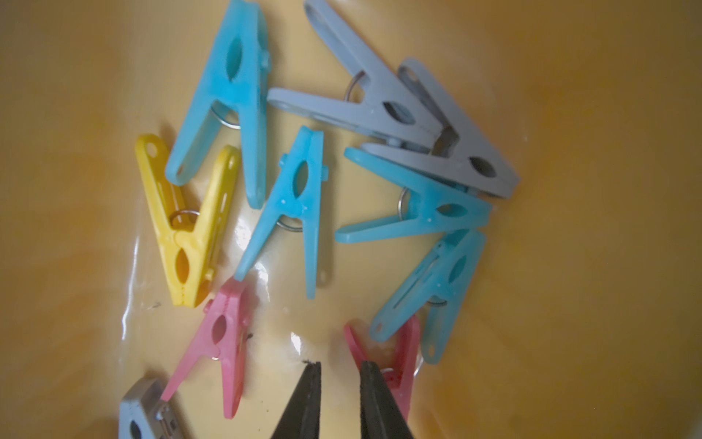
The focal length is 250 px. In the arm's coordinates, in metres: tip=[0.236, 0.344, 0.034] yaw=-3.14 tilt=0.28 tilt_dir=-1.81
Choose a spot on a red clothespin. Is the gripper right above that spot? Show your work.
Red clothespin: at (408, 350)
Where the gripper would land: (340, 349)
Error right in the picture: about 0.029 m
Error up in the picture: about 0.003 m
Picture right, in the arm's axes = (cos(yaw), sin(yaw)) = (cos(-3.14), sin(-3.14)) = (-1.000, -0.002)
Picture up, in the arm's axes = (-sin(yaw), cos(yaw)) = (0.002, -1.000)
Move = error right * picture right + error up * picture up = 0.029 * (-1.000, -0.002) + 0.003 * (0.002, -1.000) = (-0.029, -0.003) m
Target = tip + move = (0.236, 0.344) + (-0.029, -0.003) = (0.207, 0.341) m
Length of the move = sqrt((-0.029)^2 + (-0.003)^2) = 0.029 m
Lined up (within 0.02 m)? 0.029 >= 0.02, so no
